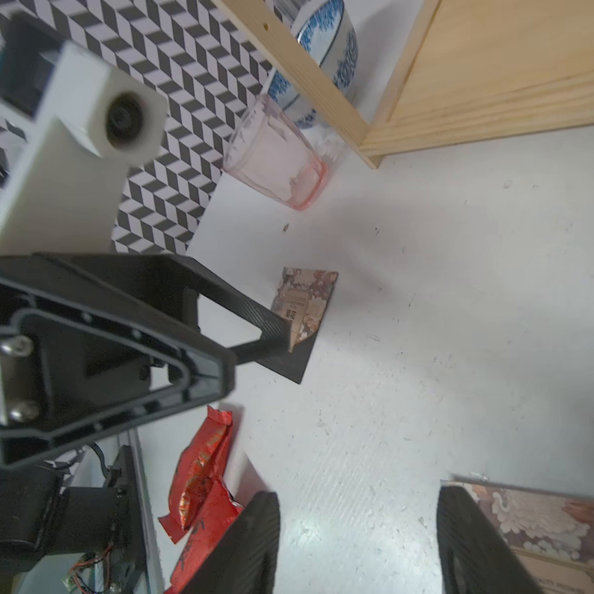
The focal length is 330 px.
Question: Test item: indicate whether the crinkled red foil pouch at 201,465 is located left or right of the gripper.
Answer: left

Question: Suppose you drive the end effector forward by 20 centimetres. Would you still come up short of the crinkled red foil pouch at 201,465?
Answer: nope

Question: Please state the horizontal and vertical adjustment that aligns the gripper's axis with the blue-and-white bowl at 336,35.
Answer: right 0.1 centimetres, up 15.3 centimetres

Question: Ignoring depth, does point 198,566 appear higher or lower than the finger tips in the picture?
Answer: lower

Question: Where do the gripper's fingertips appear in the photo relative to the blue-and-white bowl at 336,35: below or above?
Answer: below

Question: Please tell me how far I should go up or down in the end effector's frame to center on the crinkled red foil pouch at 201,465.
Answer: down 12.9 centimetres

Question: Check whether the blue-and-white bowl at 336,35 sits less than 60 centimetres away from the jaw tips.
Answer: yep

